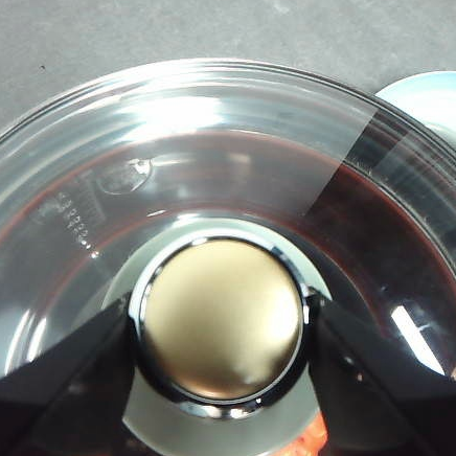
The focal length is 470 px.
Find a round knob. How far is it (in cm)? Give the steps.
Pixel: (224, 304)
Opposite edges: (222, 240), (222, 400)
Apparent size = 400 − 240 = 160 px
Real size ≈ 3.5 cm
Distance from the camera = focal length × real size ÷ apparent size = 470 × 3.5 ÷ 160 = 10.3 cm
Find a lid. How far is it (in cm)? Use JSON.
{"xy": [152, 160], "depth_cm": 20.7}
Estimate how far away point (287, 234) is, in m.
0.210
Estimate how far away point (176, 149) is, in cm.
20.7
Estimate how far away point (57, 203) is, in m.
0.201
